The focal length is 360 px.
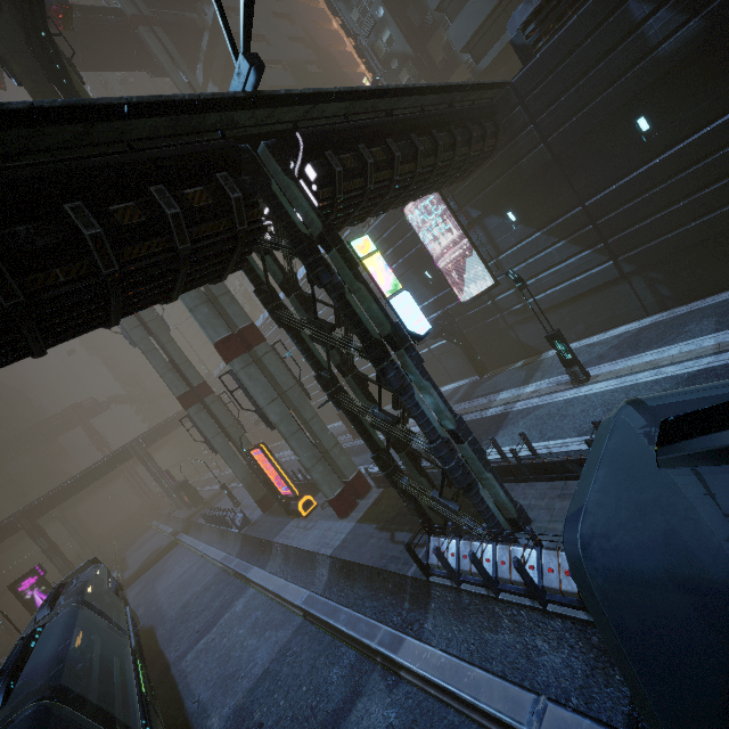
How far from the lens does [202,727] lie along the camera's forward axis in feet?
41.2

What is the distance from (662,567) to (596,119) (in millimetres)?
16975

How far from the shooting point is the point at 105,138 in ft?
20.0

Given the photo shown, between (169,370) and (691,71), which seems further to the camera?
(169,370)

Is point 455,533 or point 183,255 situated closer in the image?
point 183,255

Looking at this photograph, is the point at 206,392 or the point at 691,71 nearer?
the point at 691,71

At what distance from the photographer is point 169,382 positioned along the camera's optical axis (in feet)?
80.8

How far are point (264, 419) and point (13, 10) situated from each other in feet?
64.6

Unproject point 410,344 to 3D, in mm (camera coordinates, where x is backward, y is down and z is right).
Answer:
(-9414, -515, 1191)

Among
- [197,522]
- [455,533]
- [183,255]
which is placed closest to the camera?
[183,255]

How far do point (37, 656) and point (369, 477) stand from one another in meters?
14.4

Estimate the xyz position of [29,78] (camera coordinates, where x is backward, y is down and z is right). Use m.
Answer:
(-15.24, -11.98, -14.03)

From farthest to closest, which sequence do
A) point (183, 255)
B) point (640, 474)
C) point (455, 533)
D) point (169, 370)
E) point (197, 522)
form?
1. point (197, 522)
2. point (169, 370)
3. point (455, 533)
4. point (183, 255)
5. point (640, 474)

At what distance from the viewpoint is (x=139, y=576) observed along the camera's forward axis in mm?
37188

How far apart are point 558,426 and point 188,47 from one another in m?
49.4

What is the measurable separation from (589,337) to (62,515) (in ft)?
306

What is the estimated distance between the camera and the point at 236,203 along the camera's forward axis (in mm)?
7348

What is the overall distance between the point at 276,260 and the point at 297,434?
352 inches

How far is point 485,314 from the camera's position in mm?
21547

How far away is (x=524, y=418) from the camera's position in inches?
606

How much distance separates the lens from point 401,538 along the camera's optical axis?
13188 millimetres

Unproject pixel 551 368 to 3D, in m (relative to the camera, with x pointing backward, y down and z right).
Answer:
(-18.11, 0.20, 9.31)

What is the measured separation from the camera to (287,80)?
127 feet
